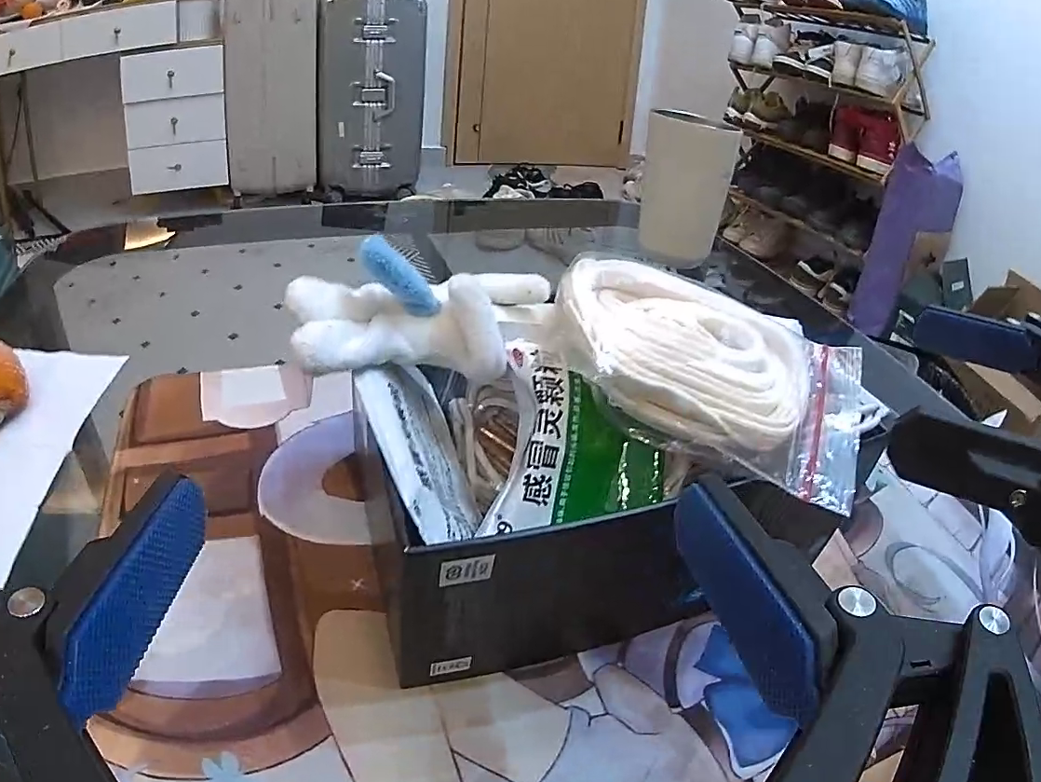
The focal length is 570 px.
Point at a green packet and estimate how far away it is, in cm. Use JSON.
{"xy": [577, 464], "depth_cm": 17.0}
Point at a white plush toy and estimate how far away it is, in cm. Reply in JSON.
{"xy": [370, 325], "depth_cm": 16.2}
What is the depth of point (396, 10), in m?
1.62
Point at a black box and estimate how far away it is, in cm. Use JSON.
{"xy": [499, 603], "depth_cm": 13.5}
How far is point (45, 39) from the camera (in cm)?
133.5
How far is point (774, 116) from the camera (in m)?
1.49
